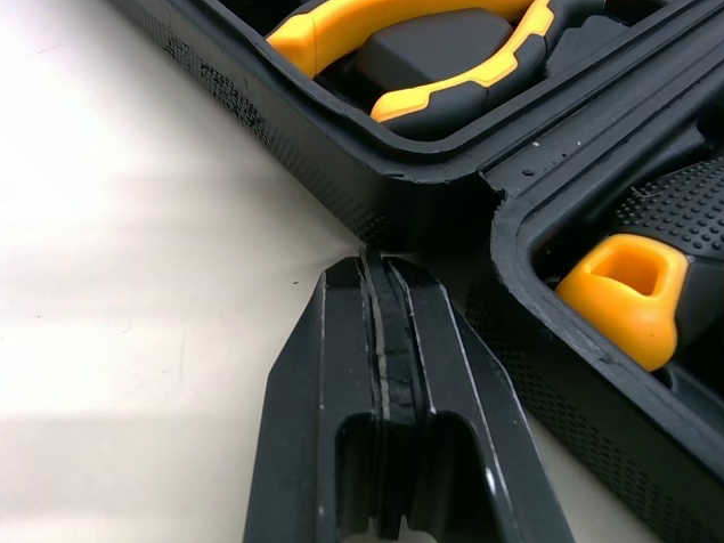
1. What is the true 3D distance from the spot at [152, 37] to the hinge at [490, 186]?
Straight-line distance, the spot at [152, 37] to the hinge at [490, 186]: 11.6 cm.
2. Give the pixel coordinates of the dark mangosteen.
I can't see the dark mangosteen here.
